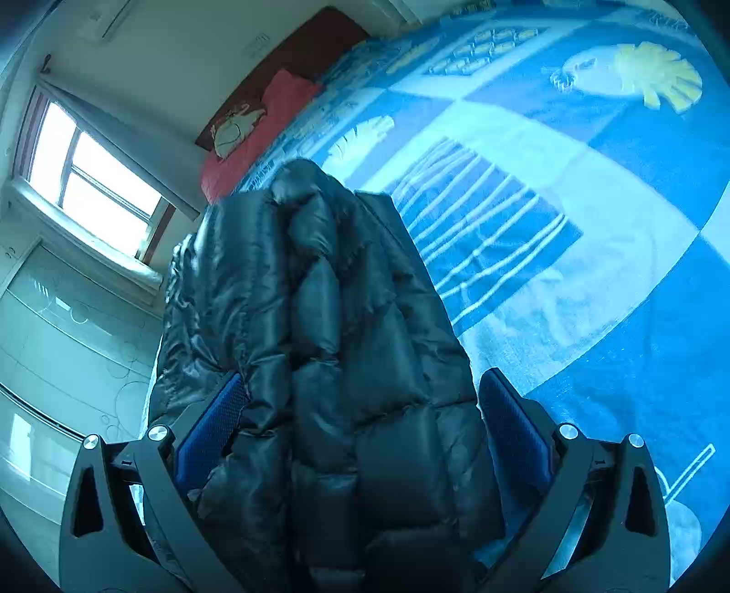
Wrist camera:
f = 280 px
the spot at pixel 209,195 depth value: 1.276 m
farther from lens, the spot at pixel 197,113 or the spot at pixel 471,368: The spot at pixel 197,113
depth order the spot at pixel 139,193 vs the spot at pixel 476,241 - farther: The spot at pixel 139,193
